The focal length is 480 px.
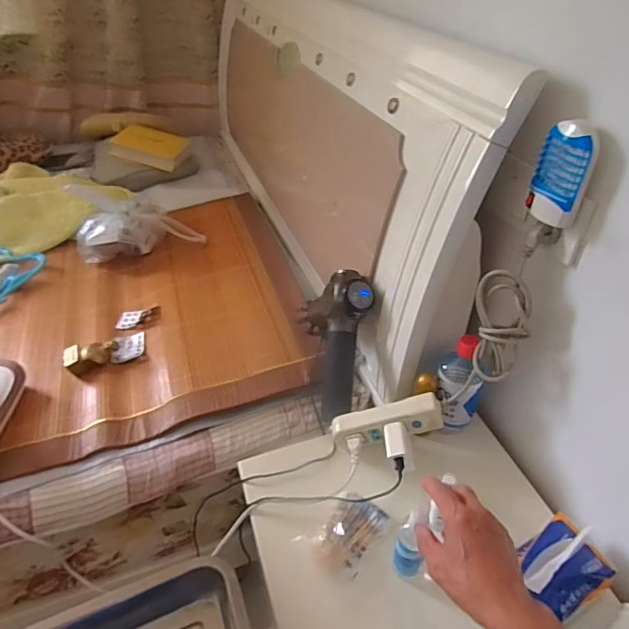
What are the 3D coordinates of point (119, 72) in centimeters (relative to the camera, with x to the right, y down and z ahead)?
(-72.7, -90.3, 179.3)

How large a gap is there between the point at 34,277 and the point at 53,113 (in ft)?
3.238

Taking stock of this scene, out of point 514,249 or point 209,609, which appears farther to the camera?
point 514,249

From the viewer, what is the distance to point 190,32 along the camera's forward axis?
6.057 ft

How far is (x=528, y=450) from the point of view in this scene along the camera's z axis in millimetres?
737

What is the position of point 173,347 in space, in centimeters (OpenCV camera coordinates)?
(-28.2, 6.6, 98.7)

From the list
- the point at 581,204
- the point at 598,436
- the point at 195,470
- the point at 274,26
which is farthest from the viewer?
the point at 274,26

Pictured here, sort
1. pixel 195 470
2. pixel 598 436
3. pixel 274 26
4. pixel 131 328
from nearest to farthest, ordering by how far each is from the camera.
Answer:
pixel 598 436 → pixel 195 470 → pixel 131 328 → pixel 274 26

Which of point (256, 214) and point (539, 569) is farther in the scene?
point (256, 214)

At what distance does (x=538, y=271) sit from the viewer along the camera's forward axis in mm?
640

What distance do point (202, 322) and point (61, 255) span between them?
0.509 meters

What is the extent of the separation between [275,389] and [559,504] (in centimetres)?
49.7

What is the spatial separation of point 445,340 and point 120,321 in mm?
703

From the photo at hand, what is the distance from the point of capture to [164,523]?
87.1 cm

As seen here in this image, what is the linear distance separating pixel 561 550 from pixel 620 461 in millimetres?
135

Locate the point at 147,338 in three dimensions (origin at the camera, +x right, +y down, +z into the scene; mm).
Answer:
(-348, 50, 1027)

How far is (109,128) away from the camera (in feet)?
5.604

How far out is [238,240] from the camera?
4.182ft

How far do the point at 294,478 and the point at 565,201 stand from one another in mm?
546

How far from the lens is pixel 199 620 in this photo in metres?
0.593

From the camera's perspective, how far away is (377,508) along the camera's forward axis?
0.684m

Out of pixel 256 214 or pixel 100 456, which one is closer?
pixel 100 456

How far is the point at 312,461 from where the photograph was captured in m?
0.773
